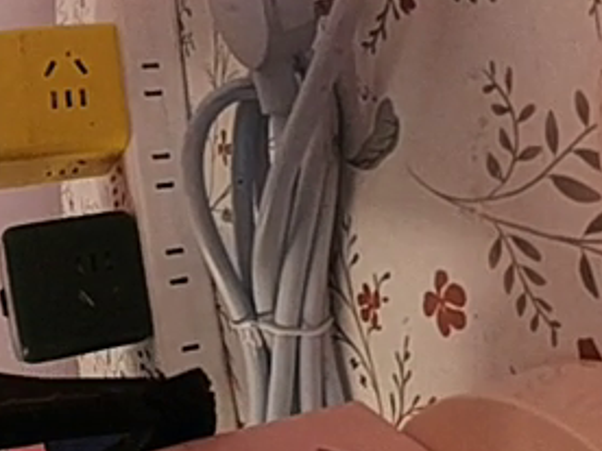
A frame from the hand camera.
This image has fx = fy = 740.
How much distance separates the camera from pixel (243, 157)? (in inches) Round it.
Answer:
approximately 9 inches
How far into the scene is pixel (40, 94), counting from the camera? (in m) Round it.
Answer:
approximately 0.30 meters
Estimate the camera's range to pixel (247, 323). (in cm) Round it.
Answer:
approximately 23 centimeters
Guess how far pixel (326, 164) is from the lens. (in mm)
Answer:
approximately 208 millimeters
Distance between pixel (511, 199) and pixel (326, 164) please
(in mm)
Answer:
approximately 65 millimeters
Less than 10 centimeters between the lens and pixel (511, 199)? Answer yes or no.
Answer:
no
